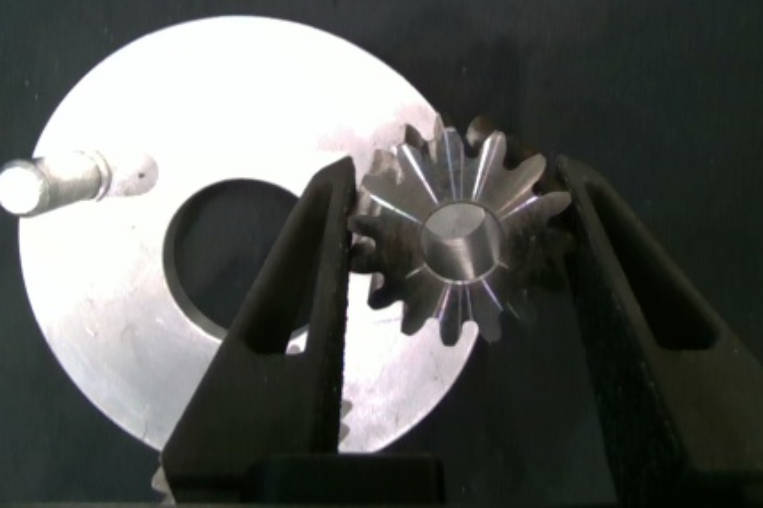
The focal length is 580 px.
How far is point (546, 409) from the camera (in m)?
0.176
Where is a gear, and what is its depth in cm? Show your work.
Position in the image: (452, 217)
Edges: (417, 329), (484, 140)
Span in pixels = √((484 - 417)² + (329 - 140)²) = 201 px
True span ≈ 3.7 cm
Distance = focal length · true span / span in pixels = 580 · 3.7 / 201 = 10.7 cm
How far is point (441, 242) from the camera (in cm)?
10.3
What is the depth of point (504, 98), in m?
0.160
